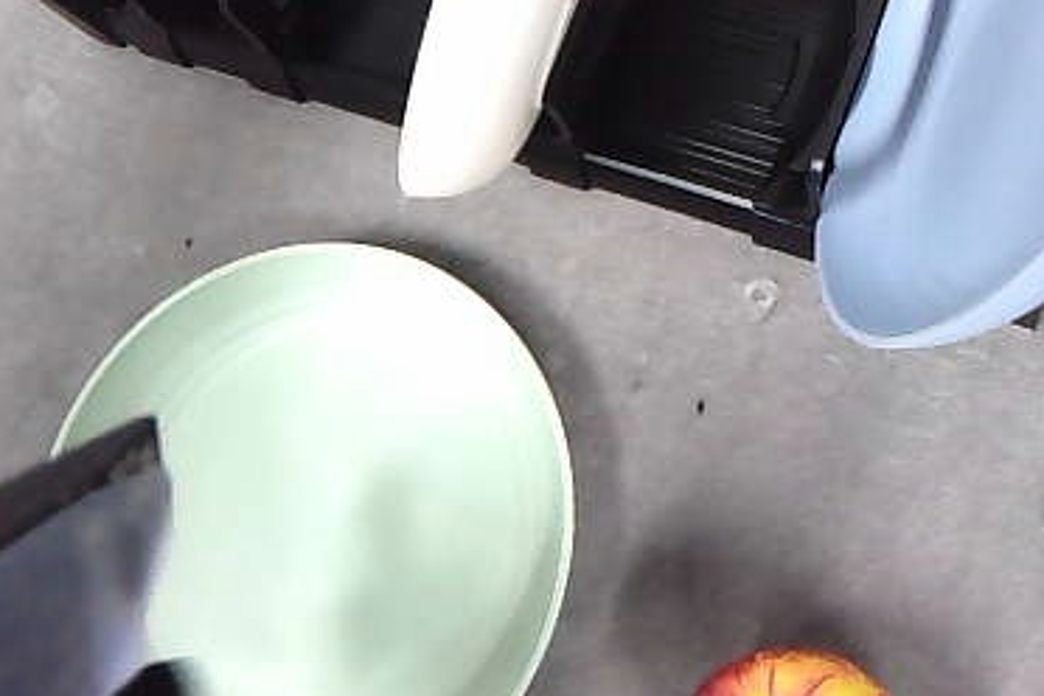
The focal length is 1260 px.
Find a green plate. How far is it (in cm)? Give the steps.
Position in the image: (363, 444)
Endpoints: (155, 653), (540, 370)
Size in pixels = sqrt((540 - 155)^2 + (653 - 370)^2) = 478 px
Real size: about 17.0 cm
Distance = focal length * real size / size in pixels = 1260 * 17.0 / 478 = 44.8 cm
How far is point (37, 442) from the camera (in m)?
0.488
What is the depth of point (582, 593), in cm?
42.9
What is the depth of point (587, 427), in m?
0.445
